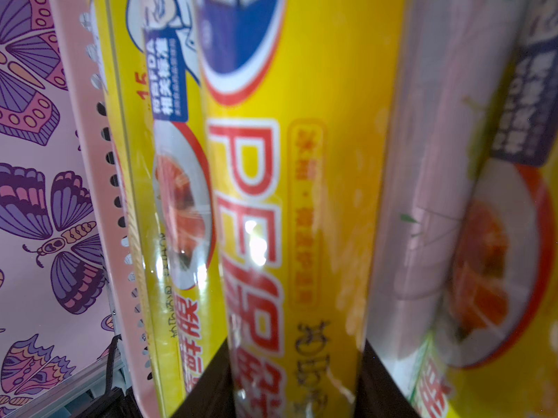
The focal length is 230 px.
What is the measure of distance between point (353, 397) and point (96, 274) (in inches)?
25.17

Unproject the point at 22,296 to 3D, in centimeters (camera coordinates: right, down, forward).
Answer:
(-46.0, 14.7, 45.8)

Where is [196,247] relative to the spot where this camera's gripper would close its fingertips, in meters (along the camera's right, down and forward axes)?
(-0.041, -0.034, 0.004)

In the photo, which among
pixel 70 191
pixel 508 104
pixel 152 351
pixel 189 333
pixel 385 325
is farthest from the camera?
pixel 70 191

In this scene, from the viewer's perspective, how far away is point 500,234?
0.203 feet

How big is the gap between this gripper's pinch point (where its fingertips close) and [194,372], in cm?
6.6

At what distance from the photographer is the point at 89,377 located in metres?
0.592

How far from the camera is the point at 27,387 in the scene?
1.699 ft

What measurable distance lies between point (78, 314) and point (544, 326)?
0.724 meters

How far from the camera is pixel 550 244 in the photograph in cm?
5.3

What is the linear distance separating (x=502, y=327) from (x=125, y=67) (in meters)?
0.164

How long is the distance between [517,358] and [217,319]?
0.347 ft

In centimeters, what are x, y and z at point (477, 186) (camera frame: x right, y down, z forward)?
(6.1, -0.6, 6.8)

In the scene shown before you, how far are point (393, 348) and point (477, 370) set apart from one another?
2.7cm

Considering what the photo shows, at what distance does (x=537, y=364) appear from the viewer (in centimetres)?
5.9

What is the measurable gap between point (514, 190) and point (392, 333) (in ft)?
0.202

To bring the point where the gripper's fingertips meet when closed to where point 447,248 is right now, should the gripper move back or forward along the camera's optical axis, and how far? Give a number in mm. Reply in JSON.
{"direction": "back", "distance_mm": 21}

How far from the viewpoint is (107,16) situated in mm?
101

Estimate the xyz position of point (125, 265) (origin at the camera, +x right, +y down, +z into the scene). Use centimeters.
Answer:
(-11.8, 4.1, 19.2)

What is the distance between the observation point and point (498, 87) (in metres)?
0.059

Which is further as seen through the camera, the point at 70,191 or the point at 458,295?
the point at 70,191

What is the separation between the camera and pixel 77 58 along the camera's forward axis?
0.474 ft

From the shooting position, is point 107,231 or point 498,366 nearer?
point 498,366

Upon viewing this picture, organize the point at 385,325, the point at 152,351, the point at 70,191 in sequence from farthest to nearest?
the point at 70,191, the point at 152,351, the point at 385,325

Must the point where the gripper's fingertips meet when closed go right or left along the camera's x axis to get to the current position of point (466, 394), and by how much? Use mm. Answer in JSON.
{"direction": "right", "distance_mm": 55}

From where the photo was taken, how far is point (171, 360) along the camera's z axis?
0.161 m

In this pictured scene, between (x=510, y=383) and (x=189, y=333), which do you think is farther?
(x=189, y=333)
